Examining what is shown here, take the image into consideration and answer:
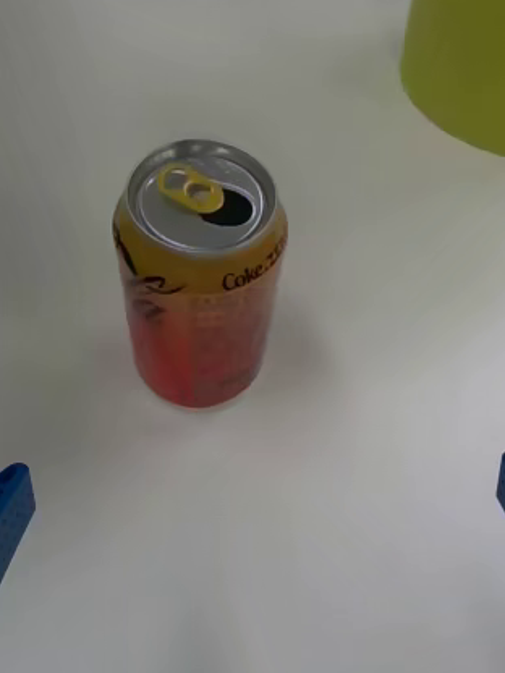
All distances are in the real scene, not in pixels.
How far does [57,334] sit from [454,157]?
28.6 cm

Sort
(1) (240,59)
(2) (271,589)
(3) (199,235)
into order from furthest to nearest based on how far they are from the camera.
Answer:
(1) (240,59) → (2) (271,589) → (3) (199,235)

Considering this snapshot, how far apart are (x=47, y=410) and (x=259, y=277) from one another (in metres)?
0.140

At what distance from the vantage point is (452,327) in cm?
35.8

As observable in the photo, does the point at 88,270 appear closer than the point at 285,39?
Yes

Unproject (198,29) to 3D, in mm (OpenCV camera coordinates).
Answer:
(-42, -236, 475)

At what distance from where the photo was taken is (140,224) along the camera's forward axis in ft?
0.716

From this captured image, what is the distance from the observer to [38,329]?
1.083 feet

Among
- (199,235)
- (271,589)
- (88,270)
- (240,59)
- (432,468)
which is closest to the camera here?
(199,235)

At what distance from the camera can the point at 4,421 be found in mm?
303

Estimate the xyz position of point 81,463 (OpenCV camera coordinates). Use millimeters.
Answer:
(-78, 58, 298)

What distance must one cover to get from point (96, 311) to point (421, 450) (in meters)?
0.182

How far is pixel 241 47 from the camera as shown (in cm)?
47.1

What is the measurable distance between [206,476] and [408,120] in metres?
0.295

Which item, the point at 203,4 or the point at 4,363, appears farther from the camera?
the point at 203,4

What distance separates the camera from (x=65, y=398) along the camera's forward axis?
1.026 feet

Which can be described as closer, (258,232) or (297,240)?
(258,232)

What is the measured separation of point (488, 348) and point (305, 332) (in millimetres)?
103

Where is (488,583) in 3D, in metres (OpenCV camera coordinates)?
(0.106, 0.111, 0.290)

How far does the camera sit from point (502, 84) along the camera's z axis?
0.389 m

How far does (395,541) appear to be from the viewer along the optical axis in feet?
0.972

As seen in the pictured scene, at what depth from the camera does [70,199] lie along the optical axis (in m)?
0.376

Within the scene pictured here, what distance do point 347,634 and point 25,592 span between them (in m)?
0.134
